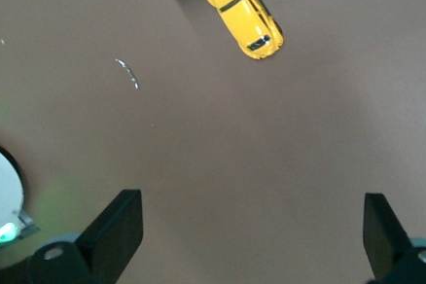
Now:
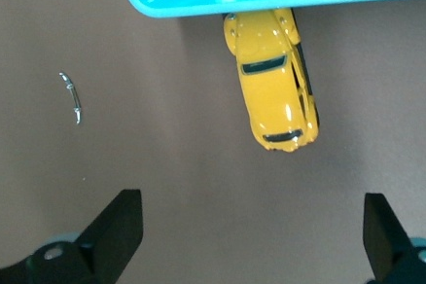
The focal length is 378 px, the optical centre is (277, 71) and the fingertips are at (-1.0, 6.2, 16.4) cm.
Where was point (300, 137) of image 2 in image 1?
[270, 41]
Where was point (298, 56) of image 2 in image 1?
out of view
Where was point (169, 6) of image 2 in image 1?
out of view
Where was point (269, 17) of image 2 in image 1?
out of view
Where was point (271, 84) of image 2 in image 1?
[239, 12]
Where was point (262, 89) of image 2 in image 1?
[234, 17]
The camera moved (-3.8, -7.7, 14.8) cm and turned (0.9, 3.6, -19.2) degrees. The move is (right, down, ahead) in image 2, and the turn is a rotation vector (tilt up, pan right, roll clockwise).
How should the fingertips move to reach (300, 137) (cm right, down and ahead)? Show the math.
Match in image 1: (270, 41)
Lens distortion: small
Without the rotation = (270, 41) rotated by (-0.9, -3.6, 19.2) degrees = (256, 42)
Parallax in y = 42 - 137 = -95 px
Pixels from centre = 42 - 71 = -29 px
Depth = (focal length * move down - pixels from centre * move ahead) / parallax = (378 * (-7.7) - (-29) * 14.8) / (-95) = (-2910.6 - (-429.2)) / (-95) = -2481.4 / (-95) = 26.1 cm
Right of the camera = (x - centre x) * depth / focal length = (300 - 277) * 26.1 / 378 = 1.6 cm
Down from the camera = (y - centre y) * depth / focal length = (137 - 71) * 26.1 / 378 = 4.6 cm
From the fingertips = (right, down, depth) - fingertips = (1.6, 4.6, 26.1) - (-1.0, 6.2, 16.4) = (2.6, -1.6, 9.7) cm
Would closing now pinch that exact spot? no
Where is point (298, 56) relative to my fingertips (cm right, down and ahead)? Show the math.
Match in image 1: out of view, so can't triangulate
Depth: about 26.0 cm
Right of the camera = (x - centre x) * depth / focal length = (298 - 277) * 26.0 / 378 = 1.4 cm
Down from the camera = (y - centre y) * depth / focal length = (56 - 71) * 26.0 / 378 = -1.0 cm
From the fingertips = (right, down, depth) - fingertips = (1.4, -1.0, 26.0) - (-1.0, 6.2, 16.4) = (2.4, -7.2, 9.6) cm
Would closing now pinch that exact spot? no
